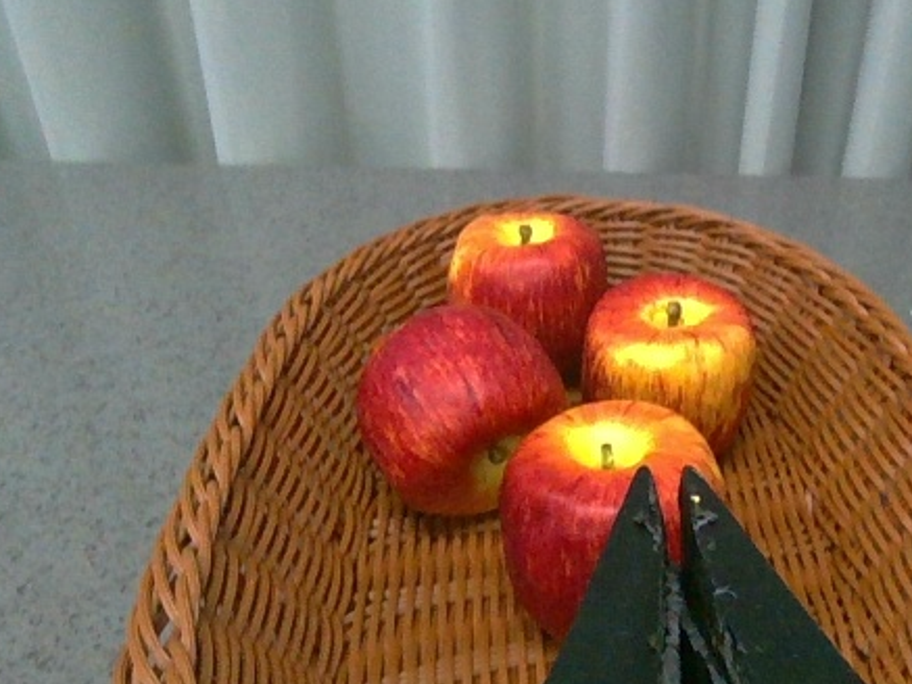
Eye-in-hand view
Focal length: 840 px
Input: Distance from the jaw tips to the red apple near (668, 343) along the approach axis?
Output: About 167 mm.
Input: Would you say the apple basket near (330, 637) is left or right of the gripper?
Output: Left.
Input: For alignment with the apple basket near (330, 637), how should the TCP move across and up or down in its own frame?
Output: 83 mm left, 145 mm down.
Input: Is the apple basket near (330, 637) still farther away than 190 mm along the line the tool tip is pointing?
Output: No.
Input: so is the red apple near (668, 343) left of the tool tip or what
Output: No.
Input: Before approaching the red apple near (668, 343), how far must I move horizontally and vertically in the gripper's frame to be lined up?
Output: 24 mm right, 87 mm down.
